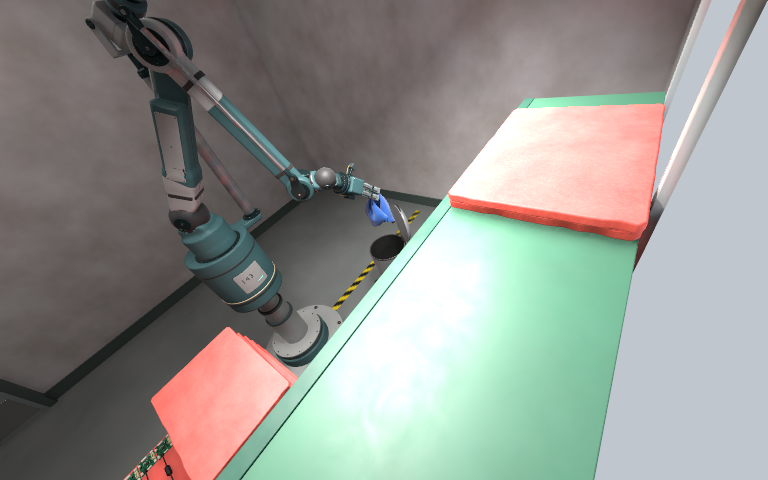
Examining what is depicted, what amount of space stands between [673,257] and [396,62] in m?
1.996

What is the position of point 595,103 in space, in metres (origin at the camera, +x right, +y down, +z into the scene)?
(0.610, -0.394, 0.797)

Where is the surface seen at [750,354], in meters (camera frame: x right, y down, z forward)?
(0.196, 0.061, 0.148)

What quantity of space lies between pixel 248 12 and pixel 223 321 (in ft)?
8.572

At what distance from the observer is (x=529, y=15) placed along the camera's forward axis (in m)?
1.330

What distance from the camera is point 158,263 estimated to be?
2.404 m

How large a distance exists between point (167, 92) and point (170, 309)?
2.379 meters

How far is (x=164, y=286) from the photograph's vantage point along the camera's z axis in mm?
2480

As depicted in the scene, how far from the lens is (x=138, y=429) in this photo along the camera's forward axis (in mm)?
1741

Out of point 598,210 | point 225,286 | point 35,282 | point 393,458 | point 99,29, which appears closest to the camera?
point 393,458

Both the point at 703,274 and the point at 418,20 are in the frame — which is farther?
the point at 418,20

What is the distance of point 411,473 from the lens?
1.000 ft

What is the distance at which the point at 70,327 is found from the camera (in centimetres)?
207.4

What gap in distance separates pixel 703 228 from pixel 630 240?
0.629 feet

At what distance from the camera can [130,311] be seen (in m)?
2.333

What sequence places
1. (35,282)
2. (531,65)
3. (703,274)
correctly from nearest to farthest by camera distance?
(703,274)
(531,65)
(35,282)

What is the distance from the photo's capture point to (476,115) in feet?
5.907

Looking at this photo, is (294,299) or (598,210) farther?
(294,299)

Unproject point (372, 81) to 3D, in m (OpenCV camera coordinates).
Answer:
(-0.087, -1.201, 2.093)

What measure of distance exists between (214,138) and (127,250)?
3.836 ft

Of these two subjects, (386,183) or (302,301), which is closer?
(302,301)

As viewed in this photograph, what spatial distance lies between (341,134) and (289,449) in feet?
8.853

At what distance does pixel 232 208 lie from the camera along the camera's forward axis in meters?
2.773
